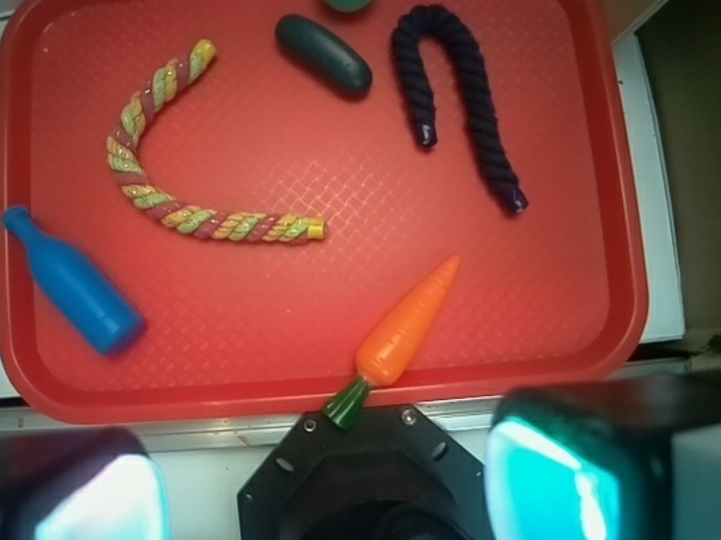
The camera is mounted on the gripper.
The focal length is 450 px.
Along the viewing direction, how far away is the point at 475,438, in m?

Close to 0.282 m.

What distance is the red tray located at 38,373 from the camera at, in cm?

I'd estimate 26.0 cm.

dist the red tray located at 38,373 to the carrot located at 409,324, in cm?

About 23.6 cm.

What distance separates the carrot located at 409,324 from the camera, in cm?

The depth is 27.4 cm.

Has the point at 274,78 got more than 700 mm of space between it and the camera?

no

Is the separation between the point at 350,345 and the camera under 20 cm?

no

